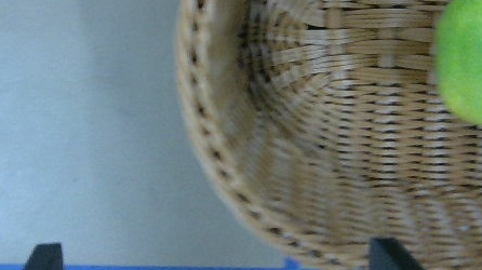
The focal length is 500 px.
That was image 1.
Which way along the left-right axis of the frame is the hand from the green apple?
left
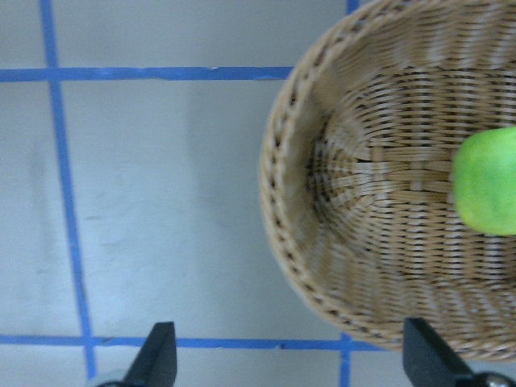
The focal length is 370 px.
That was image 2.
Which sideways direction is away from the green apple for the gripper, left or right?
left
